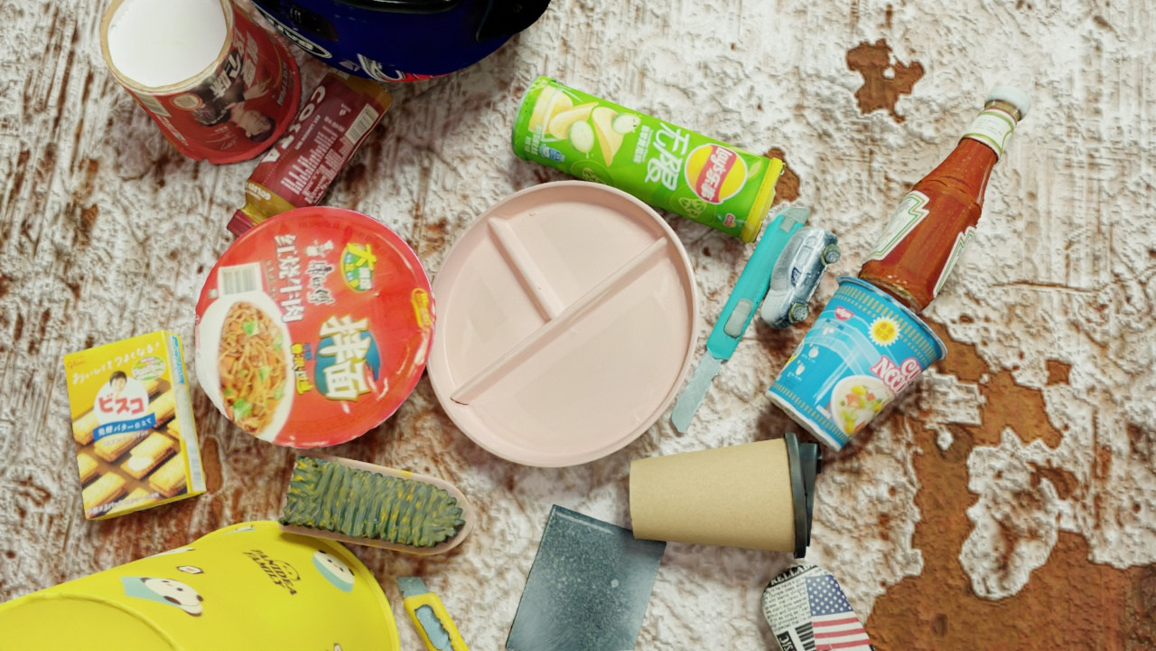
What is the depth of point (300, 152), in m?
0.676
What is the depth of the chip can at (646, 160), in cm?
68.3
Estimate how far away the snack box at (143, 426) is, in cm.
68.4
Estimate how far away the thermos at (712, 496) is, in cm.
62.7
